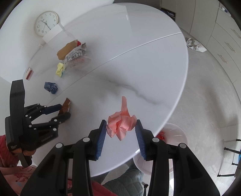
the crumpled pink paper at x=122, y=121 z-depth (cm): 10.8
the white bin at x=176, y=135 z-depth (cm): 38.3
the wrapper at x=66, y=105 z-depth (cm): 21.0
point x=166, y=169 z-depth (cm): 4.3
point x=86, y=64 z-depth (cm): 25.0
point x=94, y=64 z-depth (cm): 24.1
